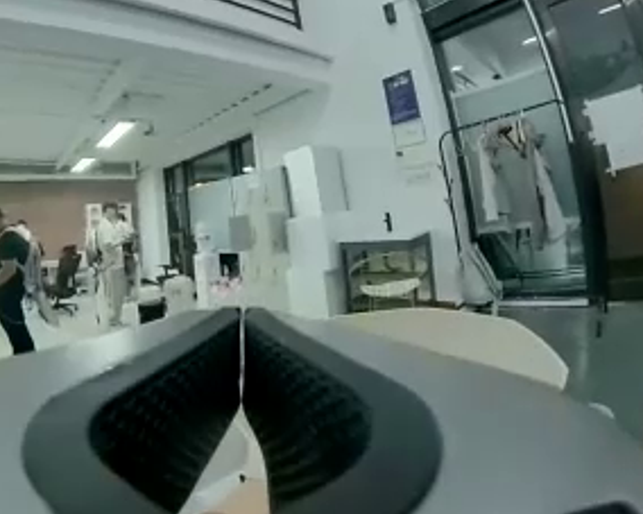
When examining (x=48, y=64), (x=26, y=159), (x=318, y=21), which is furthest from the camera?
(x=26, y=159)

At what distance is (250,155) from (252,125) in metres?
0.59

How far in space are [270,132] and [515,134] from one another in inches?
101.79

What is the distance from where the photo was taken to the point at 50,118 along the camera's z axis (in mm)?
3053

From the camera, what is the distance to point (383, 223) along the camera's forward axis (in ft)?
10.03

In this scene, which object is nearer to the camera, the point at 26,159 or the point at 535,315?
the point at 535,315

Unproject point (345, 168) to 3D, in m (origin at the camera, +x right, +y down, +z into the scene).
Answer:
(0.239, -0.813, 3.201)

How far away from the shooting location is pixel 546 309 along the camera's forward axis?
2473 mm

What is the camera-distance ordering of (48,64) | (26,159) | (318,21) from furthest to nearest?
(26,159) → (318,21) → (48,64)

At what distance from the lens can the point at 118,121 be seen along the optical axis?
3.05 meters

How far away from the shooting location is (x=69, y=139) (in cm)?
385.0

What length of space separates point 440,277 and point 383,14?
2.28 m

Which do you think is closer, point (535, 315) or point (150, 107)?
point (535, 315)

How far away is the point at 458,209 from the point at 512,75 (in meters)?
1.12

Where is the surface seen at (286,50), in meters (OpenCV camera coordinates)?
(-0.262, -1.819, 2.691)

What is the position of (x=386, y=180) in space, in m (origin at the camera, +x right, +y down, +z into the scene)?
(0.568, -0.640, 2.960)

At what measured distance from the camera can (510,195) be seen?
2.40 meters

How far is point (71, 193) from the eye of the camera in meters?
4.91

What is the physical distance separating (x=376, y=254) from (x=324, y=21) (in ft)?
7.66

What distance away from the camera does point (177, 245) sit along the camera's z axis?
17.488 feet

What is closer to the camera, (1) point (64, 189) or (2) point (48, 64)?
(2) point (48, 64)

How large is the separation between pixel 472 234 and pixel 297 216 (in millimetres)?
1517

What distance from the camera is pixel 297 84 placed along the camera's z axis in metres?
2.99
